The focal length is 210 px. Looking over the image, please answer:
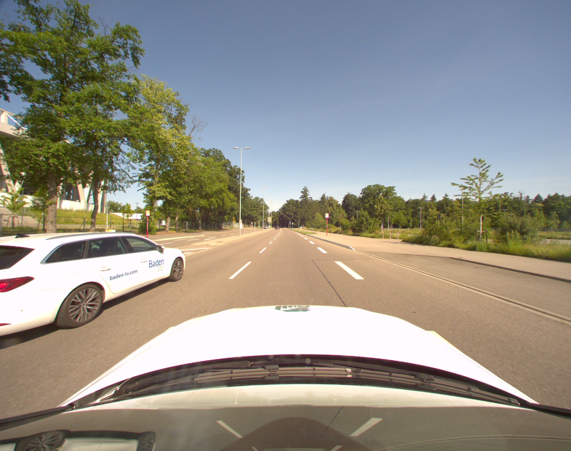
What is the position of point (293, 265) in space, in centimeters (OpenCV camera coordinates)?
(16, 157, 821)

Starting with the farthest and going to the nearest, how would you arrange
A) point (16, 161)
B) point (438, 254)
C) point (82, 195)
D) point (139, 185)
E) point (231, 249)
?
point (82, 195) > point (139, 185) > point (16, 161) > point (231, 249) > point (438, 254)

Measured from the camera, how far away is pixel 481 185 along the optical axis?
14751 mm

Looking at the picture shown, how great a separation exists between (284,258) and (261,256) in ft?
4.49

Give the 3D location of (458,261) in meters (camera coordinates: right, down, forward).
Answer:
(7.19, 1.54, 9.06)

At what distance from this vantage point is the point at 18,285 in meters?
2.58

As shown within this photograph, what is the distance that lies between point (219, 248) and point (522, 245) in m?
17.7

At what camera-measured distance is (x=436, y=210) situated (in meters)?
46.3

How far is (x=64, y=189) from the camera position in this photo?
20.2m

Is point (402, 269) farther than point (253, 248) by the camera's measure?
No

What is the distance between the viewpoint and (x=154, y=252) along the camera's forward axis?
5268 mm

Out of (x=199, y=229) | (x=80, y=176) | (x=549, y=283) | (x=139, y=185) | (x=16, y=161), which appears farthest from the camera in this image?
(x=199, y=229)

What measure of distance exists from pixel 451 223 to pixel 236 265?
1920 centimetres

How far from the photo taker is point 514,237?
1270 centimetres

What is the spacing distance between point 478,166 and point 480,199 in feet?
8.51

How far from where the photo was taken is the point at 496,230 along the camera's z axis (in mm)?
13635

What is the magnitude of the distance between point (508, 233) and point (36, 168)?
3332 centimetres

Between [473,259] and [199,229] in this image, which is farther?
[199,229]

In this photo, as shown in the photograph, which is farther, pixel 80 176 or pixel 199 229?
pixel 199 229

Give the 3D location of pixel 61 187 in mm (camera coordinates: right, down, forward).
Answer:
(-21239, -3354, 19876)

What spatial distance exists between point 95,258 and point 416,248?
15595mm

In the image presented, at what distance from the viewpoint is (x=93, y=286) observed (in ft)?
11.6

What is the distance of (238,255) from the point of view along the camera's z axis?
457 inches
